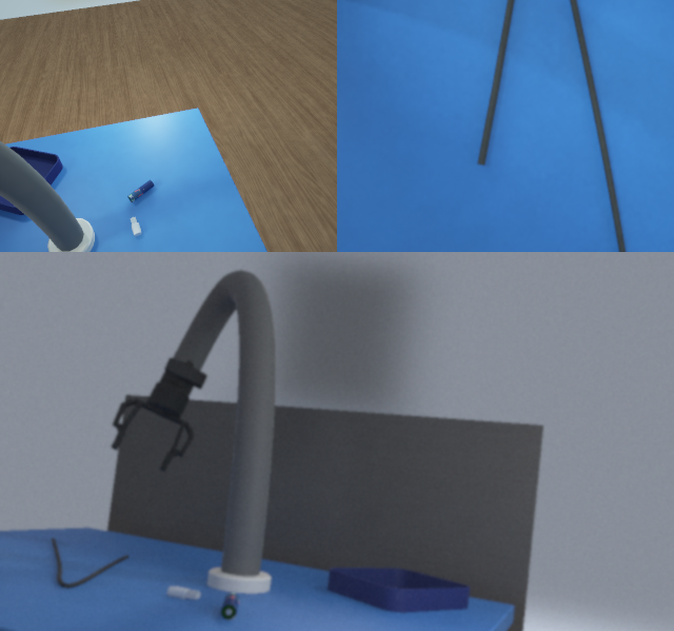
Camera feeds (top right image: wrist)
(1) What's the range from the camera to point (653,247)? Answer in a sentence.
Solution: The distance between the lens and point (653,247) is 34 centimeters.
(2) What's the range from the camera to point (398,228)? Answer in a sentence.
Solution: The distance between the lens and point (398,228) is 29 centimeters.
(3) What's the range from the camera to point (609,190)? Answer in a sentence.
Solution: The distance between the lens and point (609,190) is 32 centimeters.
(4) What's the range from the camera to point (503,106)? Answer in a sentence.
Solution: The distance between the lens and point (503,106) is 31 centimeters.
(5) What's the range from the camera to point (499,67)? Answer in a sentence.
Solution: The distance between the lens and point (499,67) is 31 centimeters.
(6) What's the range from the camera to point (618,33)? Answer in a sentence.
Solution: The distance between the lens and point (618,33) is 34 centimeters.
